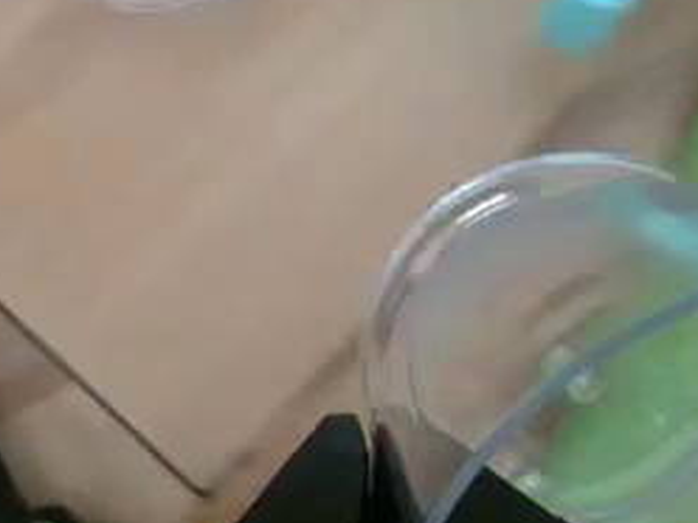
what is distance of the spot at pixel (215,217) to the camera
(in cm) Leave out the unit.
Answer:
25.9
How far is the spot at pixel (54,316) from me, looking through this camera? (in cm) Leave out the unit.
Answer:
26.4
Say the depth of the spot at pixel (524,40). (in cm) Leave out the unit.
Answer:
25.1
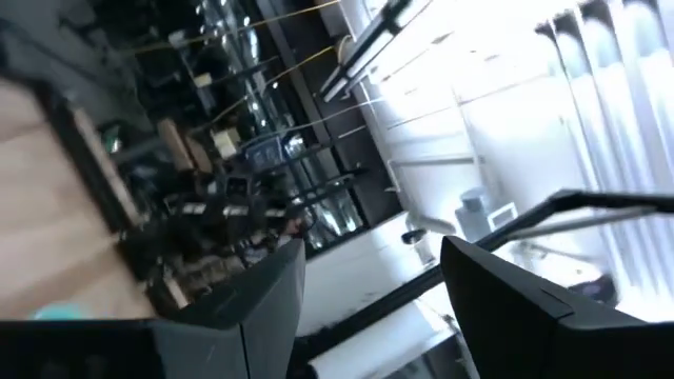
what is distance of the spot at pixel (424,314) to the camera
(in cm) Leave out the unit.
Answer:
492.1
How far is the spot at pixel (441,119) from me, looking through this camera? (in cm) Leave out the unit.
Answer:
376.4
Say the depth of the spot at pixel (508,212). (in cm) Leave out the unit.
Answer:
340.3
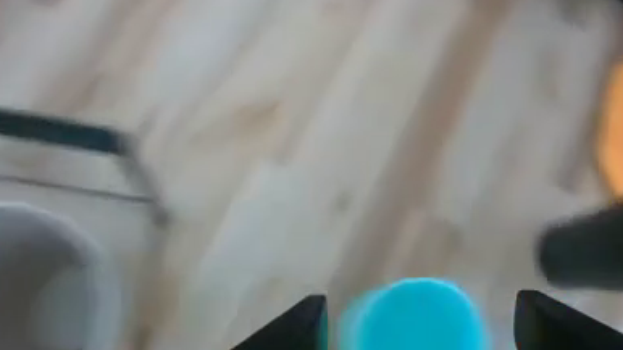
what is distance of the spot at pixel (596,310) to the camera
(in cm) Leave out the unit.
Answer:
43.0
How far is the spot at pixel (123,263) from me, looking through this camera? (in cm) Leave out the unit.
Answer:
34.0
Say the depth of the spot at pixel (213,221). (in cm) Leave out the unit.
Answer:
39.8
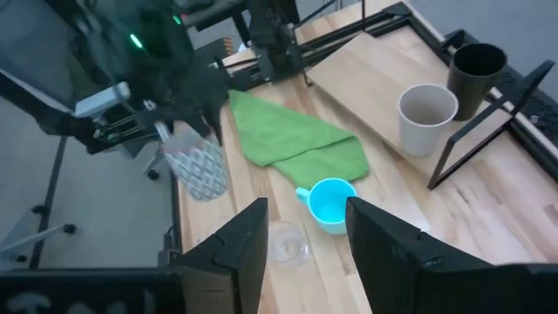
what is distance of the spot at pixel (375,88) to the camera
(in cm) Leave out the unit.
Answer:
64.9
How far is the spot at pixel (541,37) from me, looking through this camera? (in cm) Leave out the unit.
Answer:
161.4
Say the depth of the spot at pixel (501,176). (in cm) Leave out the unit.
Answer:
52.4
